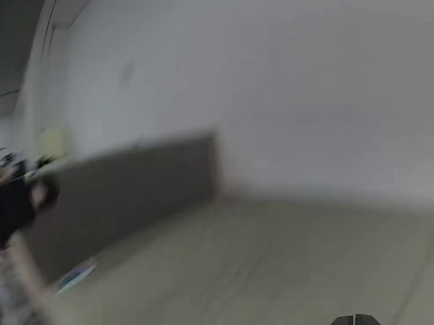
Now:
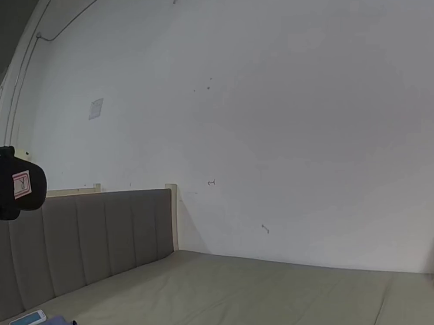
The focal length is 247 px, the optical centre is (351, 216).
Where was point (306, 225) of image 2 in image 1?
[354, 159]
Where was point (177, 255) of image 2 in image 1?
[222, 192]
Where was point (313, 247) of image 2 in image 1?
[362, 182]
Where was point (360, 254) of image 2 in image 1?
[411, 190]
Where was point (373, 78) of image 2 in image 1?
[421, 4]
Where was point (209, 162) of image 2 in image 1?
[251, 101]
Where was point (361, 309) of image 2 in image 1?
[410, 247]
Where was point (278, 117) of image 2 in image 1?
[320, 49]
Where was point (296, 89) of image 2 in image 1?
[338, 19]
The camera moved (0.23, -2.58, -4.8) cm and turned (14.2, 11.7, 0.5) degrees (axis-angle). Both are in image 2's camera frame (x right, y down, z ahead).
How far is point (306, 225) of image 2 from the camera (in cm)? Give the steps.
In image 1: (354, 159)
Lens distortion: small
With the camera's turn undone = (354, 159) rotated by (-14.2, -11.7, -0.5) degrees = (303, 221)
Parallax in y = 221 − 225 = -4 px, too small to triangulate
Estimated depth ≈ 120.3 cm
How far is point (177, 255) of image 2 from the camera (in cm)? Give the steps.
In image 1: (222, 192)
Lens distortion: too large to triangulate
Estimated depth ≈ 112.9 cm
